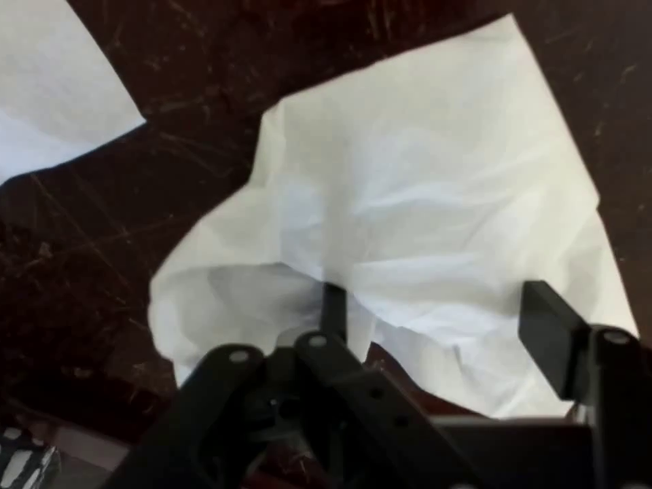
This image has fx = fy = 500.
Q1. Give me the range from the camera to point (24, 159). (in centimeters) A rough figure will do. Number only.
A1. 15

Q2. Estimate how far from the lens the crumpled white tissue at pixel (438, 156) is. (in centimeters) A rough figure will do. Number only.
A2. 13

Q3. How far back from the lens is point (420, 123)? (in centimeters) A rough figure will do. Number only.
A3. 13

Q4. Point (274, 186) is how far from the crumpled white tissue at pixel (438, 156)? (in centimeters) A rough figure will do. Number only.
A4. 5

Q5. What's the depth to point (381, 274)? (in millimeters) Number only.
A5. 149

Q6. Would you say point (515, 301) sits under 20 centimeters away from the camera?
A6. Yep

